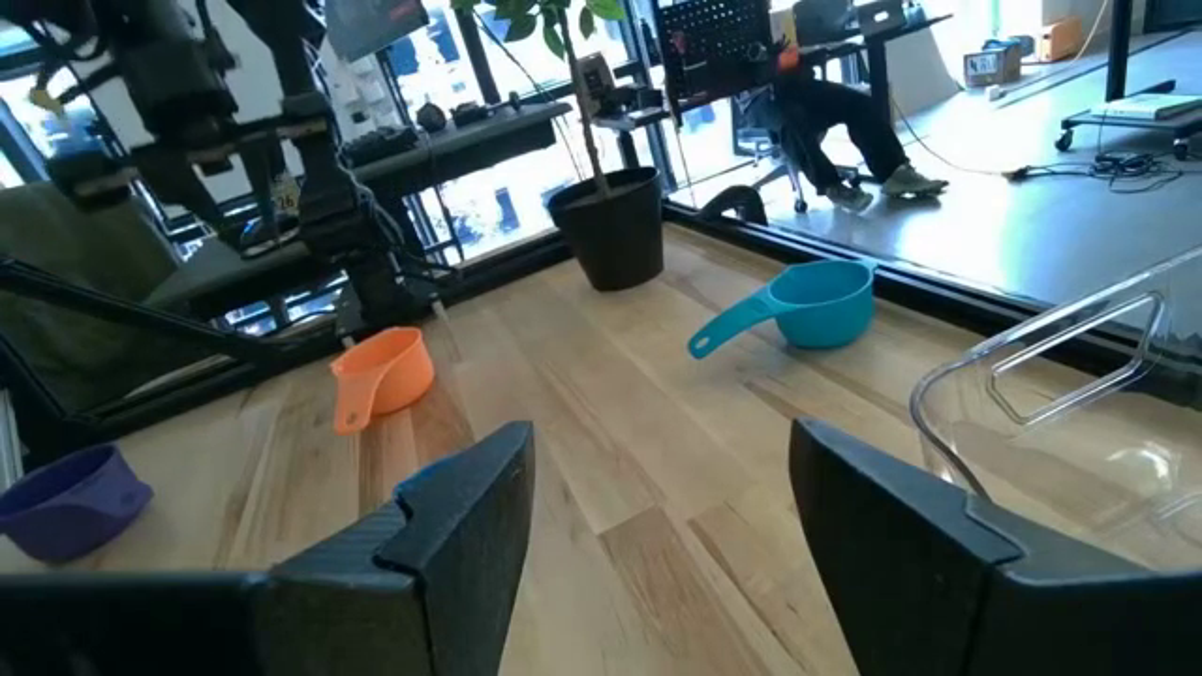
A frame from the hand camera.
I'd like the distance from the camera to the plant pot at [611, 228]. Answer in a sentence. From the viewpoint of this photo, the plant pot at [611, 228] is 59.4 cm away.
How much is the width of the orange cup at [382, 368]? Answer in a sentence. In reality, the orange cup at [382, 368] is 8.1 cm wide.
Which is at a greater distance from the camera, the orange cup at [382, 368] or the teal handle? Answer in a sentence. Between the orange cup at [382, 368] and the teal handle, the more distant from the lens is the orange cup.
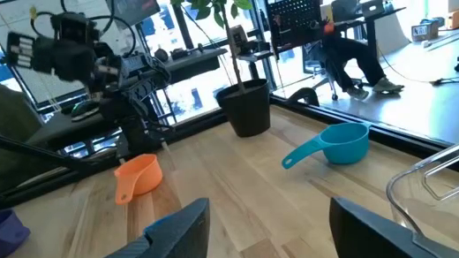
I'd like the distance from the camera to the orange cup at [138, 173]. Answer in a sentence. From the viewpoint of this photo, the orange cup at [138, 173] is 50.9 cm away.
Which is at a greater distance from the camera, the plant pot at [245, 107] or the teal handle at [314, 145]? Answer in a sentence. Between the plant pot at [245, 107] and the teal handle at [314, 145], the more distant from the lens is the plant pot.
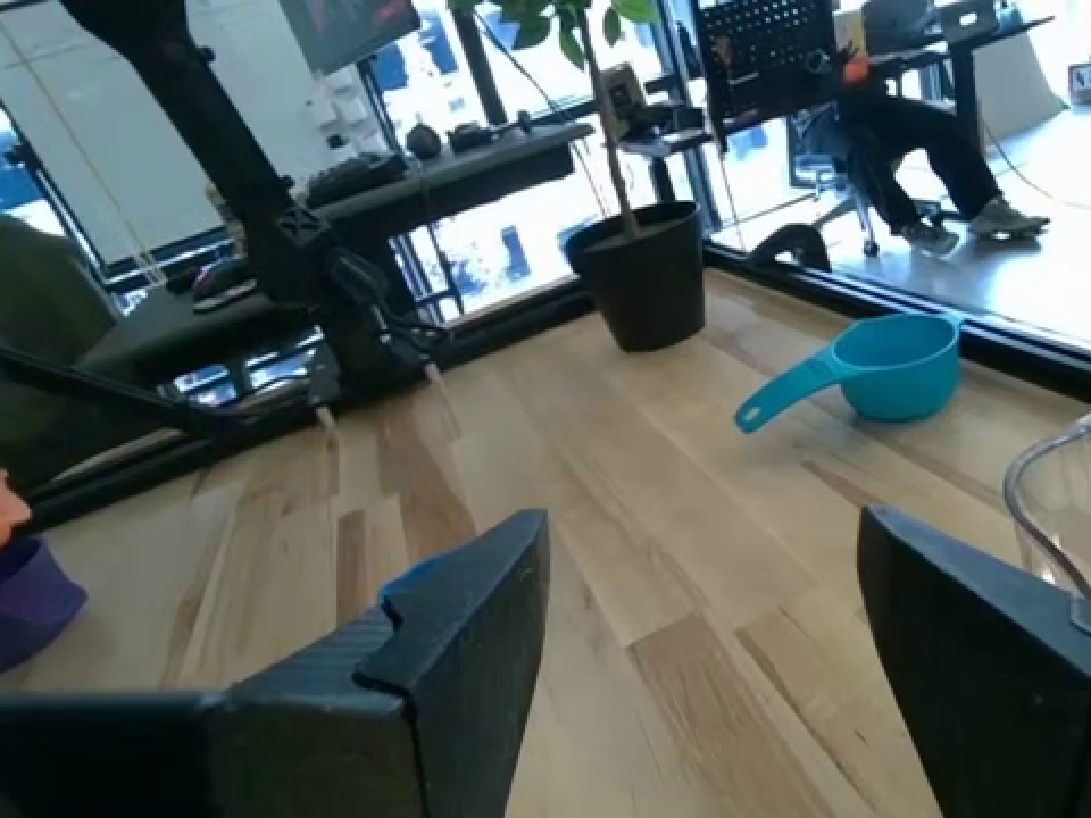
I'd like the distance from the camera to the teal handle. Answer in a sentence. From the viewpoint of this photo, the teal handle is 41.8 cm away.
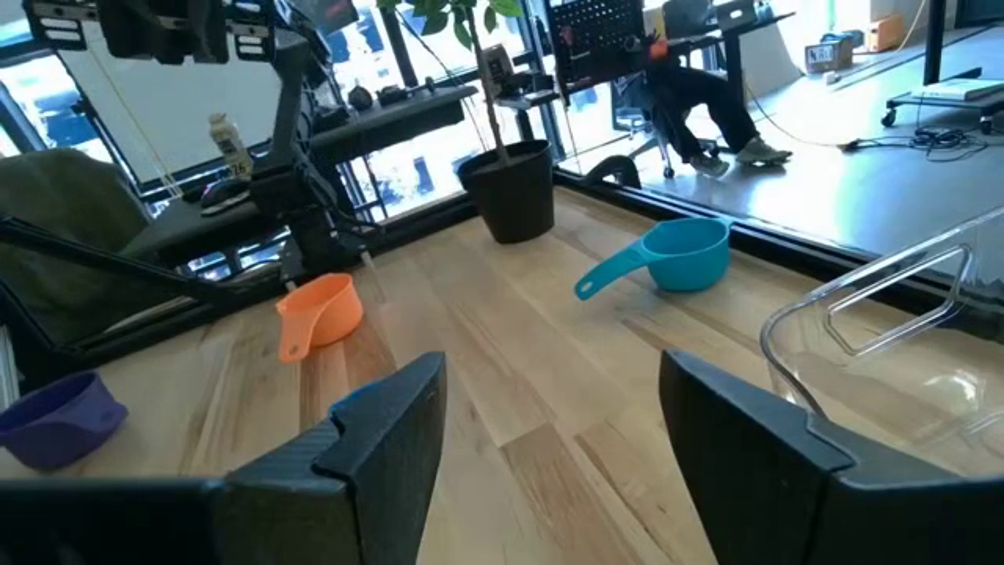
I'd like the distance from the camera to the orange cup at [319, 308]. Answer in a sentence. From the viewpoint of this photo, the orange cup at [319, 308] is 50.7 cm away.
